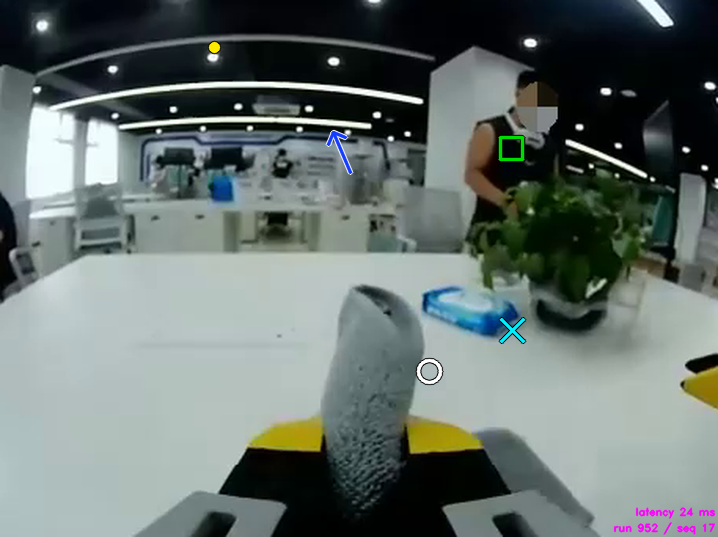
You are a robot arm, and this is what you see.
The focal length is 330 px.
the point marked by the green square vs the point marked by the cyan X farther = the point marked by the green square
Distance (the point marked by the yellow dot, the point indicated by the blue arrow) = 9 feet
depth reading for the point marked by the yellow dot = 10 feet
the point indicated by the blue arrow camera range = 18 feet
